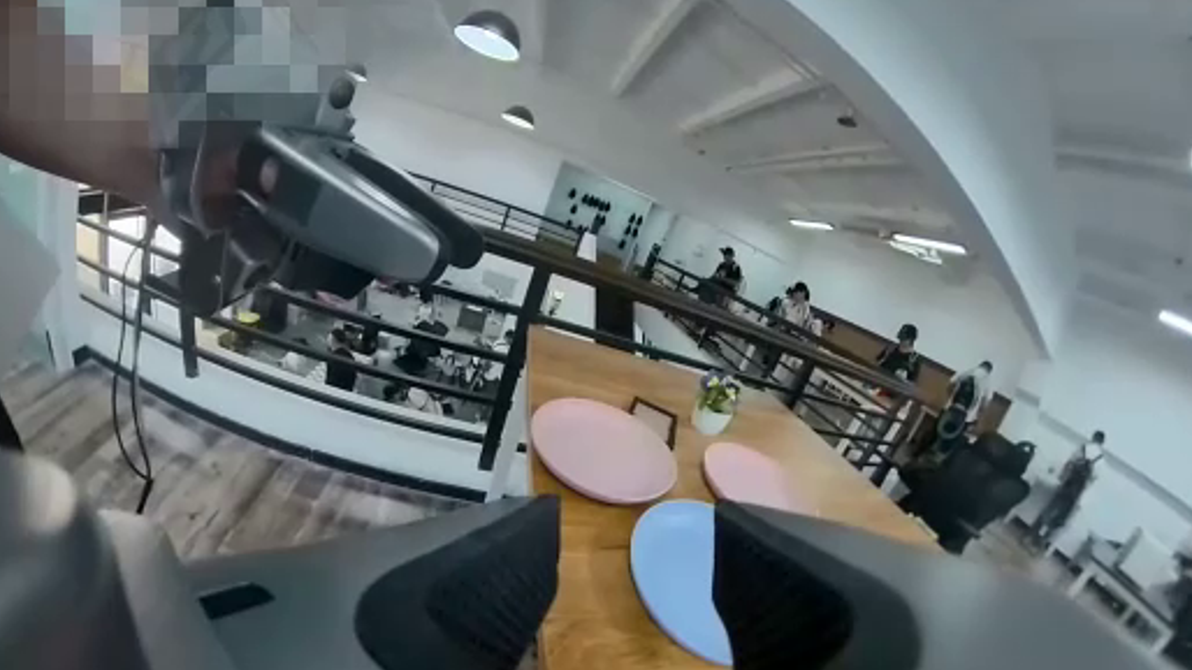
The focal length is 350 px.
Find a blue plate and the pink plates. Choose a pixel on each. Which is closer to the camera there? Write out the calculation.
Blue plate: at (678, 580), depth ≈ 35.9 cm
Pink plates: at (604, 448), depth ≈ 56.1 cm
Compare the depths: 35.9 < 56.1
Closer to the camera: blue plate
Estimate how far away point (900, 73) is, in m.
1.075
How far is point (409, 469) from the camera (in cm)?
111.5
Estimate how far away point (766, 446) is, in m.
0.855
